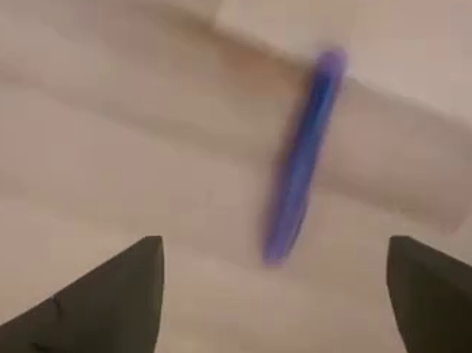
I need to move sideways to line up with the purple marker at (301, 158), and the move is 1.6 centimetres to the right.
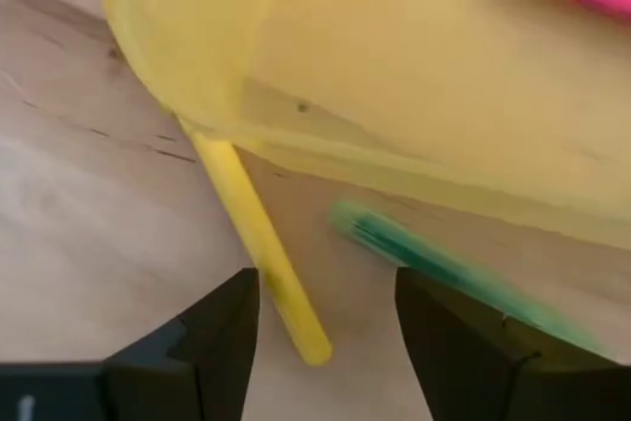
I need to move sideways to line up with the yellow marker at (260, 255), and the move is 2.1 centimetres to the left.
